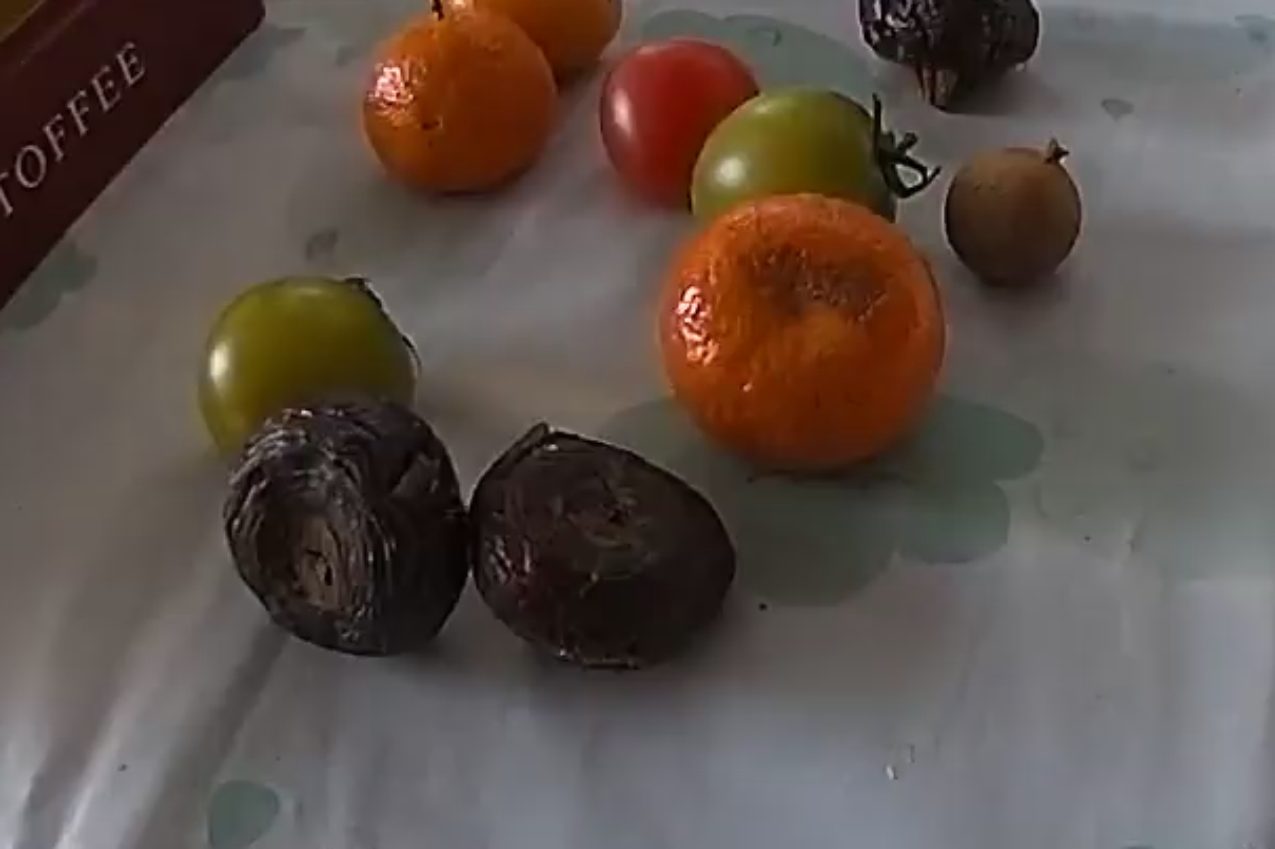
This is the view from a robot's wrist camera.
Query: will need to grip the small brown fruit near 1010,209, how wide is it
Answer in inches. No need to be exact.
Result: around 1 in
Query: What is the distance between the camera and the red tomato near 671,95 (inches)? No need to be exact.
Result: around 9 in
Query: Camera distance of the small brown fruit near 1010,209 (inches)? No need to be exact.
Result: around 8 in
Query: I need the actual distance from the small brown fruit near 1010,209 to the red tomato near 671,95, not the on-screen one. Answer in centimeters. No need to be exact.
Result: around 7 cm
